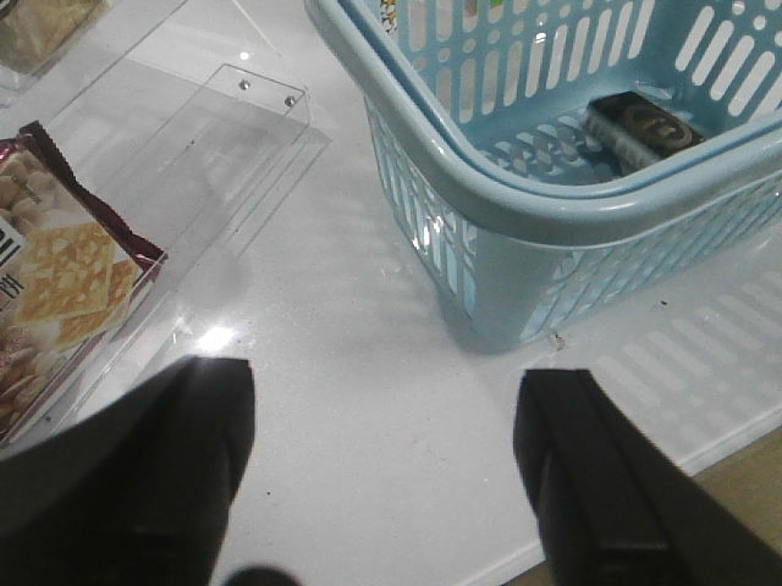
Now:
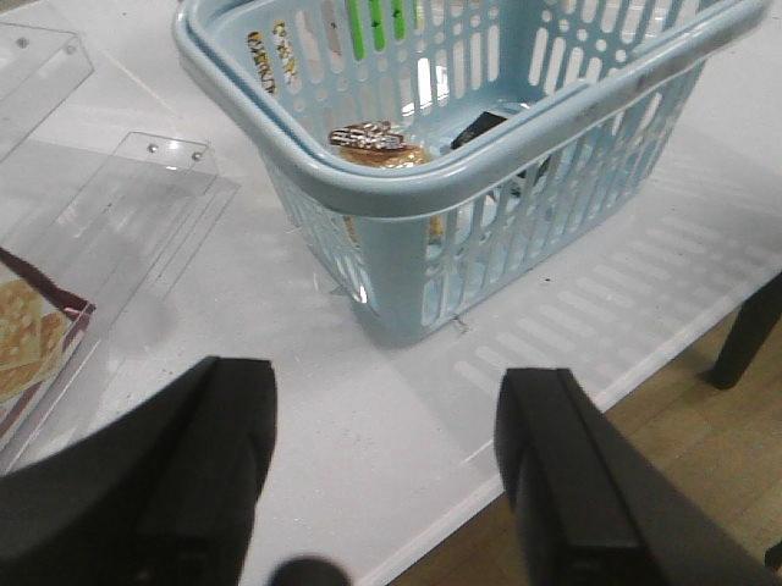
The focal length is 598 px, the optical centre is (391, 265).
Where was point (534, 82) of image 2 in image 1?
[681, 67]
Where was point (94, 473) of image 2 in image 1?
on the gripper
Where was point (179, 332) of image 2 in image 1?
[251, 296]
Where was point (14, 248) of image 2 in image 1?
[90, 176]
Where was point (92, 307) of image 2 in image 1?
[165, 256]
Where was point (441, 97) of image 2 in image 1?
[571, 70]
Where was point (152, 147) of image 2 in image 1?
[244, 83]
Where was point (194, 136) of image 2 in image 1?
[291, 78]
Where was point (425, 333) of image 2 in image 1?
[519, 345]
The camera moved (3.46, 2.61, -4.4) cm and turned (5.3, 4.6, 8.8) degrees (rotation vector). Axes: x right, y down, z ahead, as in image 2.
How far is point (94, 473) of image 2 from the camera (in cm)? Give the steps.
Match in image 1: it moves with the camera, so can't triangulate
Estimated depth ≈ 7.5 cm
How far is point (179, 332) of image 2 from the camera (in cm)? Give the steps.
Match in image 1: (251, 296)
Lens distortion: small
Corrected for the turn = (251, 296) rotated by (-5.3, -4.6, -8.8) degrees = (209, 379)
Shift in y = 379 − 332 = 47 px
Pixels from centre = 379 − 265 = 114 px
Depth = (focal length × move down − pixels from centre × move ahead) / shift = (598 × 2.61 − 114 × (-4.4)) / 47 = (1560.78 − (-501.6)) / 47 = 2062.38 / 47 = 43.9 cm
